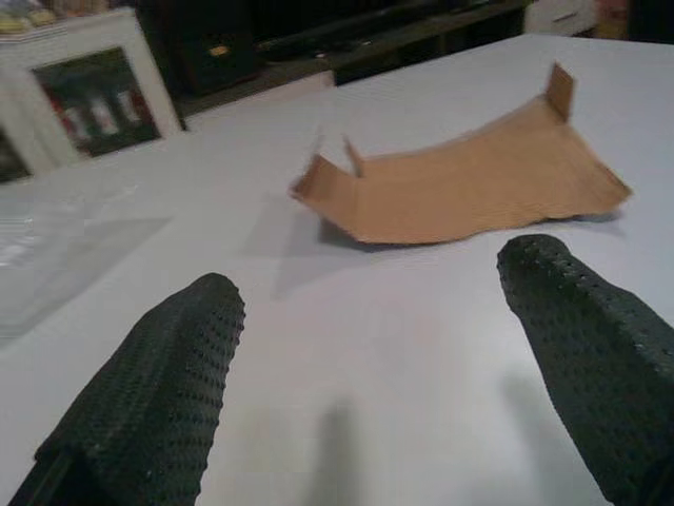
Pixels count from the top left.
| the point at <2, 324> z-depth | 0.280 meters |
| extra depth of the point at <318, 436> over the point at <107, 391> | 0.109 meters |
| Euclidean distance the point at <318, 436> to the point at <2, 324> | 0.241 meters |
| 3D distance between the point at <598, 225> and the point at <119, 53> | 1.158 meters |
| point-to-point distance the point at <99, 471>–the point at <349, 224> | 0.232 meters |
| the point at <119, 53> range from camera | 1.046 meters |
| farther object (the point at <99, 471> | the point at <349, 224>) | the point at <349, 224> |
| the point at <598, 225> camera depth | 0.247 meters |
